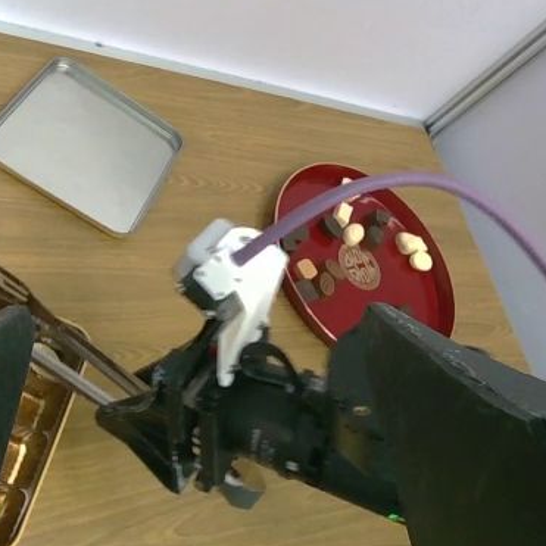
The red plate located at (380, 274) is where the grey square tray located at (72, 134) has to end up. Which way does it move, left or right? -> right
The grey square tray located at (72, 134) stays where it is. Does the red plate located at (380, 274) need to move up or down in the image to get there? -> up
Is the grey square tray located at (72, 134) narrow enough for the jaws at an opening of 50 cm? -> yes
